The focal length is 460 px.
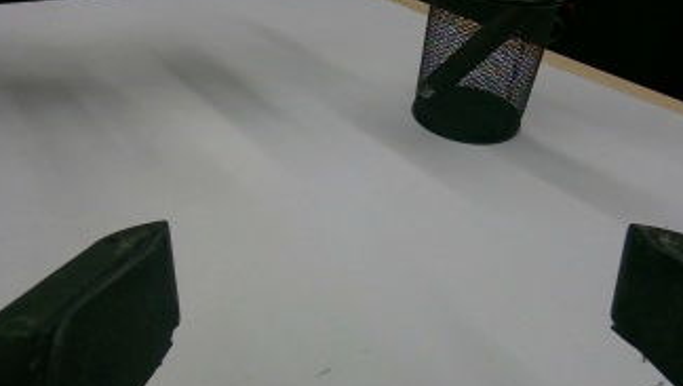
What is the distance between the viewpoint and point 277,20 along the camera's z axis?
1.678 ft

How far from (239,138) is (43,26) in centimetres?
29.3

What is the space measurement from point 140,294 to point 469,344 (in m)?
0.15

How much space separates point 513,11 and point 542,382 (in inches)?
8.14

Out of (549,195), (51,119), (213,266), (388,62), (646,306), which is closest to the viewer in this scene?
(646,306)

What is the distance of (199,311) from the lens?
0.20 meters

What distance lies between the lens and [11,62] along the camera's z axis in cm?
39.4

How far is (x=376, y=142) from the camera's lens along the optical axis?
320 millimetres

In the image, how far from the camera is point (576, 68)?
50.5cm

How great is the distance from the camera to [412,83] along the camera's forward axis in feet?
1.32

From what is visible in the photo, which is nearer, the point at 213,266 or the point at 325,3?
the point at 213,266

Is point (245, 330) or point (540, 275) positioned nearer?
point (245, 330)

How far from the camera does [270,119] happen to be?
0.34 meters

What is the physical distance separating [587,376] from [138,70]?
38.7cm

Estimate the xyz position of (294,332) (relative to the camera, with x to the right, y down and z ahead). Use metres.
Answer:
(-0.020, 0.059, 0.194)

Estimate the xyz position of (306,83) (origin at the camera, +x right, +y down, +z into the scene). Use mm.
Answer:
(-29, -92, 390)

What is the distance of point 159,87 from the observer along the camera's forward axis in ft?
1.21

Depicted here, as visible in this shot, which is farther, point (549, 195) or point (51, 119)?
point (51, 119)

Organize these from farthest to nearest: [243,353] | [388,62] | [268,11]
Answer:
[268,11]
[388,62]
[243,353]

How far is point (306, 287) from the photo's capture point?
21.3 cm

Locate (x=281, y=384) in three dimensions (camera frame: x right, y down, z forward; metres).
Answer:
(-0.023, 0.074, 0.174)

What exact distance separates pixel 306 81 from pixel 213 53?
0.10m

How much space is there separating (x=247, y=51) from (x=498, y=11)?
24.7 centimetres
